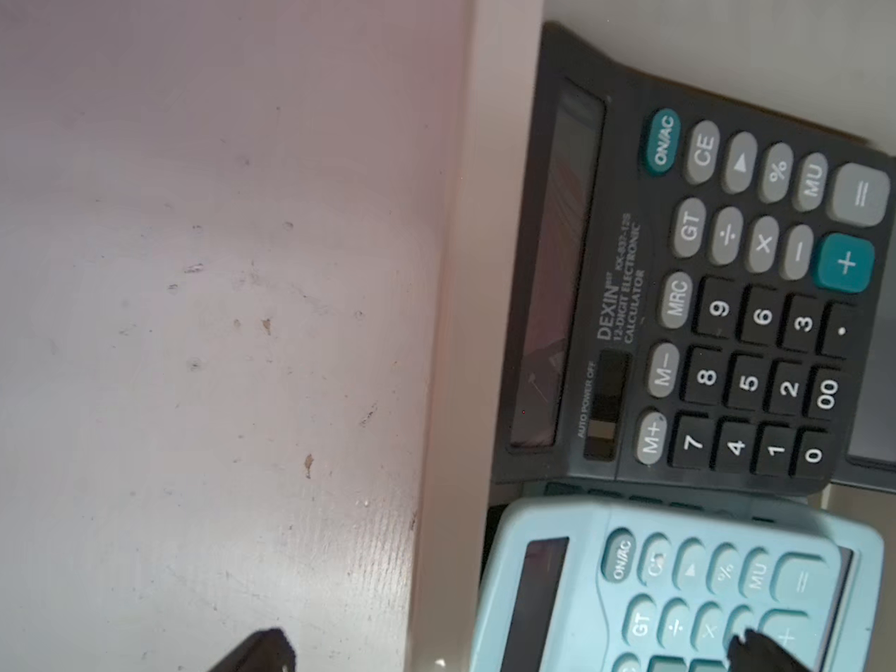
1. For the tool to point directly at the black calculator @ x=707, y=216, does it move up or down in the camera picture?
1. up
2. down
1.
2. Does reaching the light blue calculator @ x=622, y=586 mean moving the hand left or right?
1. right
2. left
1.
3. What lateral offset do the fingertips have to make up to be aligned with the black calculator @ x=707, y=216?
1. right 6.6 centimetres
2. left 6.6 centimetres
1.
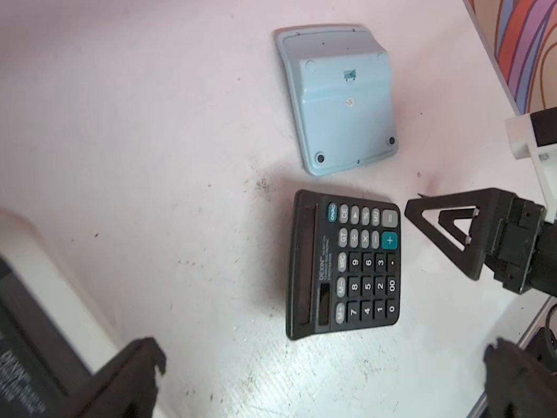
4. Does reaching the black calculator @ x=347, y=230 mean moving the hand left or right?
1. left
2. right
2.
